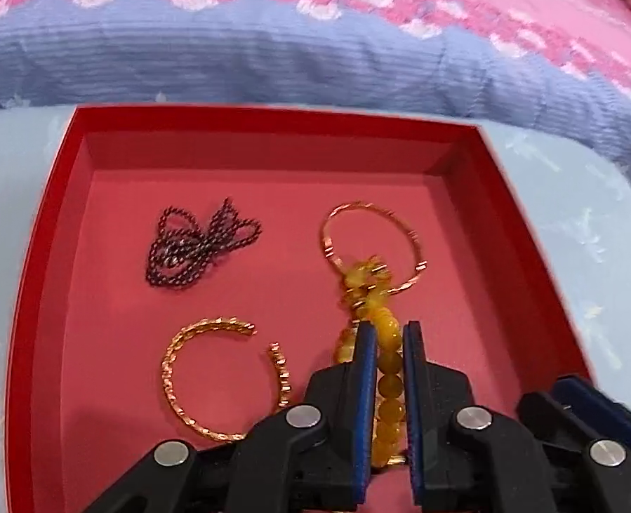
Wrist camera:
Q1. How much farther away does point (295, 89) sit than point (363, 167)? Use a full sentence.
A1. Along the optical axis, point (295, 89) lies beyond point (363, 167) by 6.1 cm.

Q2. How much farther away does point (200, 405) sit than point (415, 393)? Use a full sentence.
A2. Along the optical axis, point (200, 405) lies beyond point (415, 393) by 9.2 cm.

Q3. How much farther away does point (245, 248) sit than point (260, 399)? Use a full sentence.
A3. Along the optical axis, point (245, 248) lies beyond point (260, 399) by 4.1 cm.

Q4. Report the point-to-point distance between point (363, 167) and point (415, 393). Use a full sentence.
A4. Taking depth into account, point (363, 167) and point (415, 393) are 19.5 cm apart.

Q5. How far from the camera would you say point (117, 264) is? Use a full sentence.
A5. The camera sees point (117, 264) at a depth of 20.8 cm.

